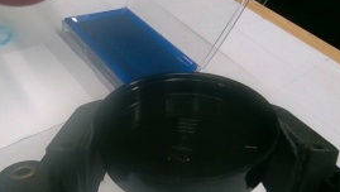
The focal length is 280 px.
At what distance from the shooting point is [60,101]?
23.1cm

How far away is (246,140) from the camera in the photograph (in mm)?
100

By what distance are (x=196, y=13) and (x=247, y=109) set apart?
208mm

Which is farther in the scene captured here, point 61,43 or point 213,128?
point 61,43

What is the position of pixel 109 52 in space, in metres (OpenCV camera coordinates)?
(-0.061, -0.043, 0.274)

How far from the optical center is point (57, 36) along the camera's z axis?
30.0 centimetres

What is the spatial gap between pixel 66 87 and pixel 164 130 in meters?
0.159

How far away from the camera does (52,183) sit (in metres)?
0.064

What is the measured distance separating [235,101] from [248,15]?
37.8 cm

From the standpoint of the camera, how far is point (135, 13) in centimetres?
34.9

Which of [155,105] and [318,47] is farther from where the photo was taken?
[318,47]

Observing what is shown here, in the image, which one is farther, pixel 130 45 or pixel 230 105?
pixel 130 45

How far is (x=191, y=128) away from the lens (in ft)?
0.388

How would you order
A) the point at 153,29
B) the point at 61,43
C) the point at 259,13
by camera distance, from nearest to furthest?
1. the point at 61,43
2. the point at 153,29
3. the point at 259,13

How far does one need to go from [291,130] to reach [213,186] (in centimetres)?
3.1

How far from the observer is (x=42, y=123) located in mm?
210

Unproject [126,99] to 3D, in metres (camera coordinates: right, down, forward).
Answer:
(-0.019, 0.001, 0.117)

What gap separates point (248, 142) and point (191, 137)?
0.074ft

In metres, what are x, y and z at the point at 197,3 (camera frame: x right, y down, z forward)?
(0.029, -0.097, 0.297)

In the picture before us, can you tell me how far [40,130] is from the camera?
0.671 ft

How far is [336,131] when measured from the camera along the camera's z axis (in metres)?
0.290

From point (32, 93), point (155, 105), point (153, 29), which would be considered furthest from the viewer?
point (153, 29)

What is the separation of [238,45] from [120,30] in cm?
16.3
